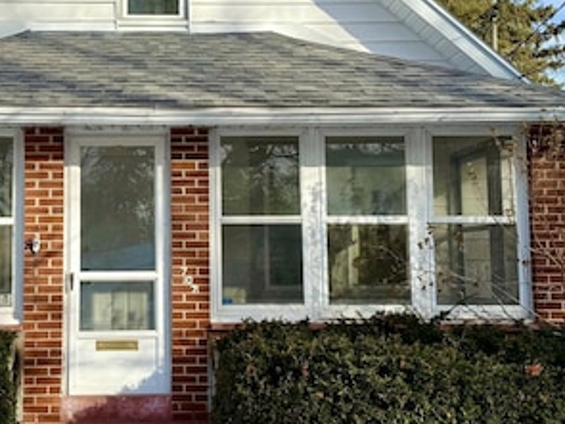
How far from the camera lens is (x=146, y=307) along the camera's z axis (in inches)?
268

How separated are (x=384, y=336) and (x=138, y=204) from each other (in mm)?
2440

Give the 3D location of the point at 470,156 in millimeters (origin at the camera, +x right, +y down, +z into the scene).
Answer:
(1675, -509, 7559)

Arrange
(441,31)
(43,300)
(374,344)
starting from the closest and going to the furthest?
1. (374,344)
2. (43,300)
3. (441,31)

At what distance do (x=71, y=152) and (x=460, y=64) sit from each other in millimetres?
4146

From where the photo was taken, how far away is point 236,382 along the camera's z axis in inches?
204

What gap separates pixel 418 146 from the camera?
739 cm

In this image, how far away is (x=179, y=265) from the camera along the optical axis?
267 inches

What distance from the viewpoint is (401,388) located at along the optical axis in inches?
200

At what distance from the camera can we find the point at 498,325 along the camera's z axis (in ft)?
23.6

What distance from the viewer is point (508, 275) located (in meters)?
7.51

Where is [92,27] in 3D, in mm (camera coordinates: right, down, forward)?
(-2037, -1986, 8293)

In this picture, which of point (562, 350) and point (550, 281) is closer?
point (562, 350)

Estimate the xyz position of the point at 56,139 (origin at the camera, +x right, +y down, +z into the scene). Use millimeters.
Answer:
(-1959, -633, 6660)

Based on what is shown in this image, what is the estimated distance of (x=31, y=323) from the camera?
648cm

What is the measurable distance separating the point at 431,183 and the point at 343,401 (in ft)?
9.76

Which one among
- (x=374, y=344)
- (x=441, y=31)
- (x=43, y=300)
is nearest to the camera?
(x=374, y=344)

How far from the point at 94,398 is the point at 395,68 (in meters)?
4.31

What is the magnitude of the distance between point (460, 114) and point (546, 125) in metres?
0.95

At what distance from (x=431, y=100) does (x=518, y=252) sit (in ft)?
5.21

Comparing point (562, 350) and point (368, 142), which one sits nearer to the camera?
point (562, 350)

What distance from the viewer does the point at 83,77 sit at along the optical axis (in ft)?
23.1
